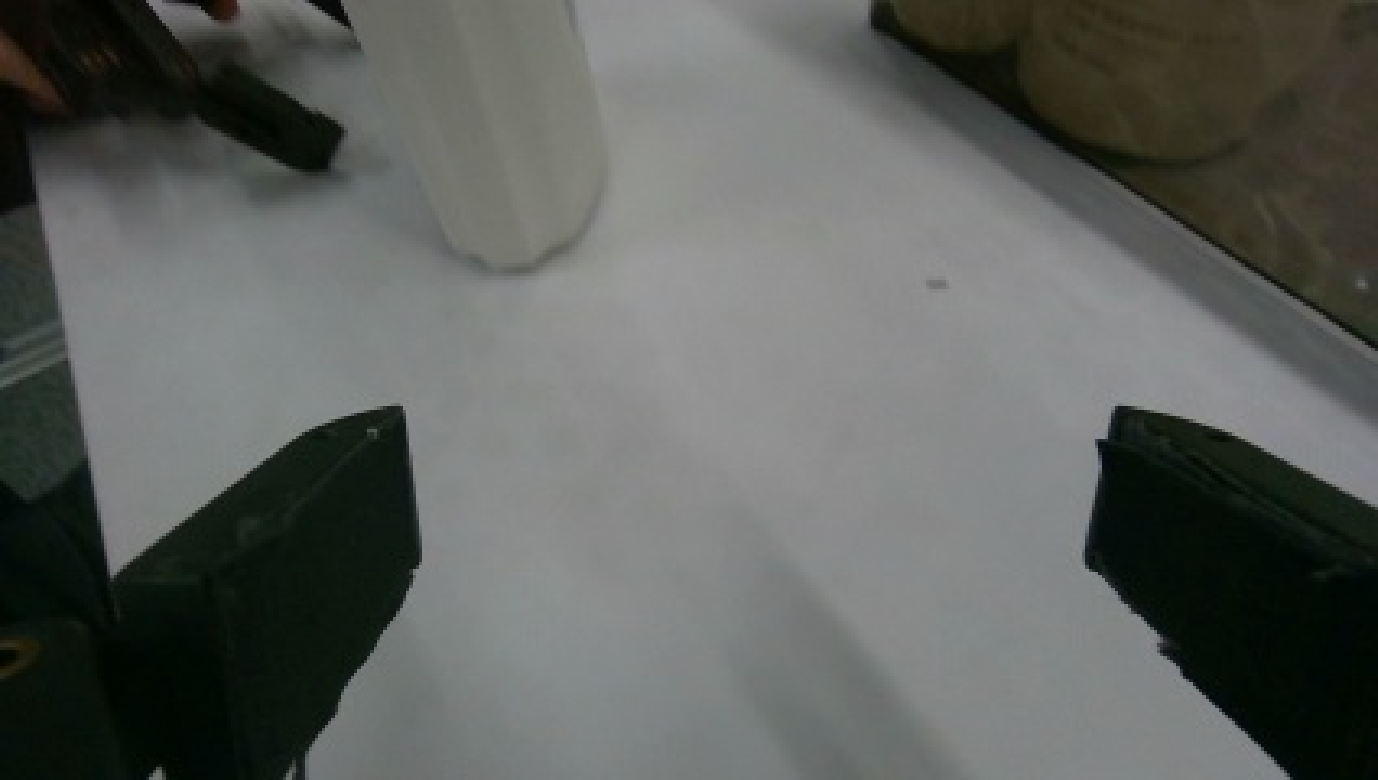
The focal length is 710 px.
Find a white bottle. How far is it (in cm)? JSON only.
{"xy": [476, 60], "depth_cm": 17.2}
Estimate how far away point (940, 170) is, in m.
0.24
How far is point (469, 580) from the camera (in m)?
0.17
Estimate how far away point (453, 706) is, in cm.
15.4
